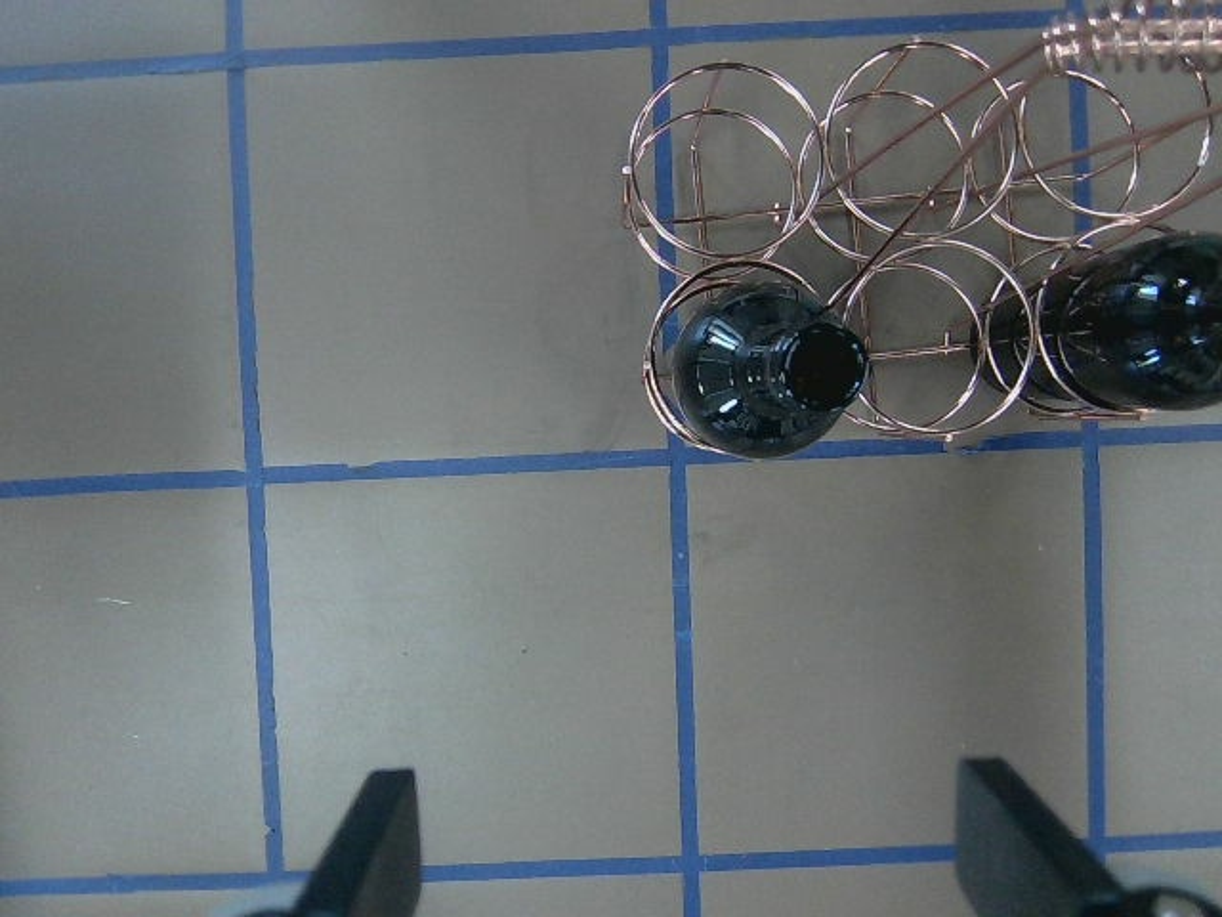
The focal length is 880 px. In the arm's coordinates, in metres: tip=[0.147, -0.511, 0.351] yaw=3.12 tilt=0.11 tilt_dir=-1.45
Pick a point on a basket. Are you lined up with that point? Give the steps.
Basket: at (898, 174)
Going straight down, the gripper lands at: (649, 571)
Error right in the image ≈ 0.146 m
Error up in the image ≈ 0.223 m
Image right, in the arm's axes = (cos(yaw), sin(yaw)) = (cos(3.12), sin(3.12)) = (-1.000, 0.022)
Image up, in the arm's axes = (-sin(yaw), cos(yaw)) = (-0.022, -1.000)
Move = error right * image right + error up * image up = 0.146 * (-1.000, 0.022) + 0.223 * (-0.022, -1.000) = (-0.151, -0.220) m
New position = tip + move = (0.147, -0.511) + (-0.151, -0.220) = (-0.004, -0.731) m
Length of the move = sqrt((-0.151)^2 + (-0.220)^2) = 0.267 m
Lined up (within 0.02 m)? 0.267 >= 0.02, so no
